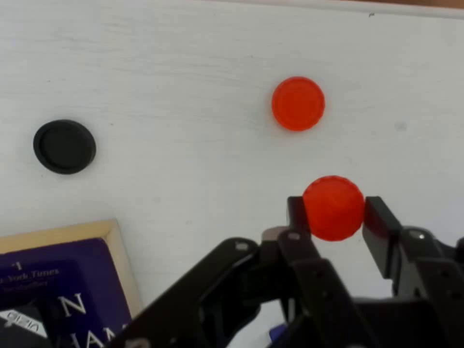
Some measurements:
**Question:** Checking: how far is the orange disc at pixel column 297, row 95 from my camera right now? A rough figure will do.
**Answer:** 207 millimeters

**Question:** Any idea how wide the orange disc at pixel column 297, row 95 is? A rough figure will do.
**Answer:** 31 millimeters

**Question:** Need depth of the book at pixel column 61, row 266 from the camera. A rough figure will do.
**Answer:** 200 millimeters

